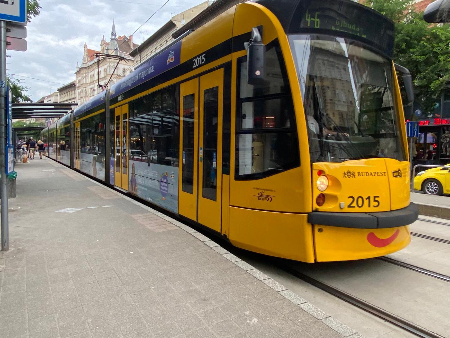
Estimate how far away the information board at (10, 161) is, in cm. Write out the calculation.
Edges: (10, 145), (10, 173)
Physical span ≈ 38.5 cm
Span in pixels = 173 − 145 = 28 px
Focal length ≈ 340 px
Distance from the camera = focal length × physical span ÷ span in pixels = 340 × 38.5 ÷ 28 = 467.5 cm
